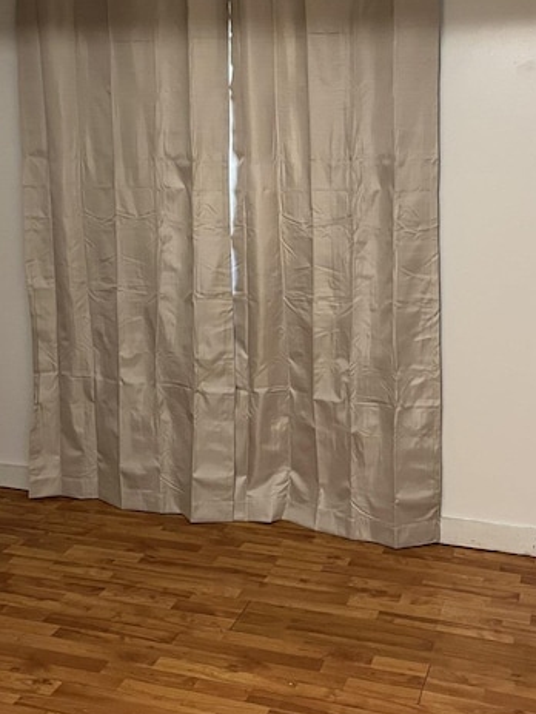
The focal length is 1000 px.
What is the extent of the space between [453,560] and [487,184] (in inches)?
50.2

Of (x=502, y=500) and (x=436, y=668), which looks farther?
(x=502, y=500)

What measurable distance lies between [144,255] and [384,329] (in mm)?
933

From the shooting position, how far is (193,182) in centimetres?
353

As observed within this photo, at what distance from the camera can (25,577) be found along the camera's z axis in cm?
340

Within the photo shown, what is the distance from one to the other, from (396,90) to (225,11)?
673 millimetres

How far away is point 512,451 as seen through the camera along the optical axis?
136 inches

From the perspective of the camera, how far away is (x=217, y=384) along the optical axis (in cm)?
369

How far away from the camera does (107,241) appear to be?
3.72 metres

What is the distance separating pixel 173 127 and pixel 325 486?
1.40 metres

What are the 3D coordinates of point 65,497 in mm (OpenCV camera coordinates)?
(-806, 551, 4028)

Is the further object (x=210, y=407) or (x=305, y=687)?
(x=210, y=407)

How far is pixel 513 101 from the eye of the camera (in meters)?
3.18

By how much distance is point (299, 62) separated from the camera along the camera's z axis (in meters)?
3.32

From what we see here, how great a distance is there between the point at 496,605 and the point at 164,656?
40.8 inches

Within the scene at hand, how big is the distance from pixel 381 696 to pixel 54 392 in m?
1.81

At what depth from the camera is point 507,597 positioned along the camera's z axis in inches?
127

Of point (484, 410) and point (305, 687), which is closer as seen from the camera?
point (305, 687)

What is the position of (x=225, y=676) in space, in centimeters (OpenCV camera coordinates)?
(-12, 87, 283)

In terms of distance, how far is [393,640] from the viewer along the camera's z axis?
3.00 meters

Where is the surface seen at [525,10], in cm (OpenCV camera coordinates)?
(82, -110, 310)
